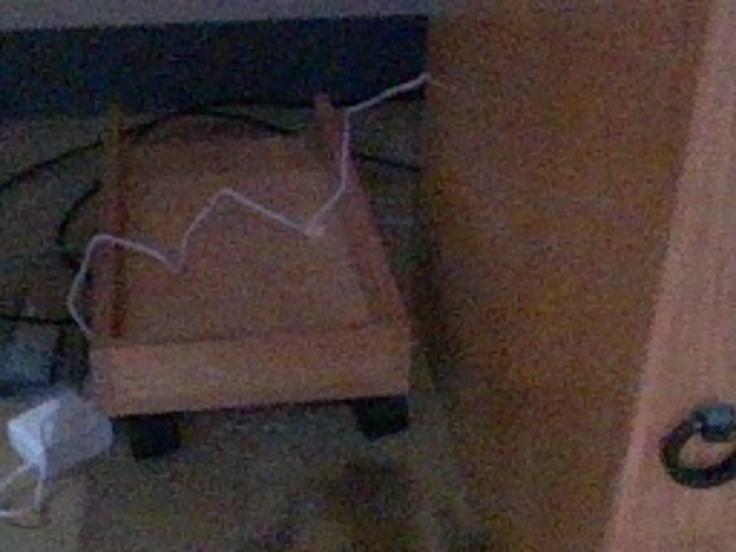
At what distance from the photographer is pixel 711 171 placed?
438 millimetres

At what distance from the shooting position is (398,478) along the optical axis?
908 millimetres

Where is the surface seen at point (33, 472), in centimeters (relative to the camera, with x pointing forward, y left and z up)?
(89.6, 26.6, -15.6)

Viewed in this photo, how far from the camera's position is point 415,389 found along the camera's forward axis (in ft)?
3.249

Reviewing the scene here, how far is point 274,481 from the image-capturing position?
2.959 ft

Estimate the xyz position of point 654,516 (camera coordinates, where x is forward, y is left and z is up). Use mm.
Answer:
(533, -130, -110)

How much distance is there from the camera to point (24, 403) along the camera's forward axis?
3.168 ft

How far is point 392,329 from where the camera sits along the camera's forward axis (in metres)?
0.884

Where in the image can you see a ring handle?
[705, 438]

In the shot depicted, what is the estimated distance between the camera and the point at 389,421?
0.944 metres

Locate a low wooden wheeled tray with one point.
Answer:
(237, 297)

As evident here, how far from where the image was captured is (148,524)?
33.83 inches

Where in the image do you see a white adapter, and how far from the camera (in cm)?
[56,426], 92.1 cm
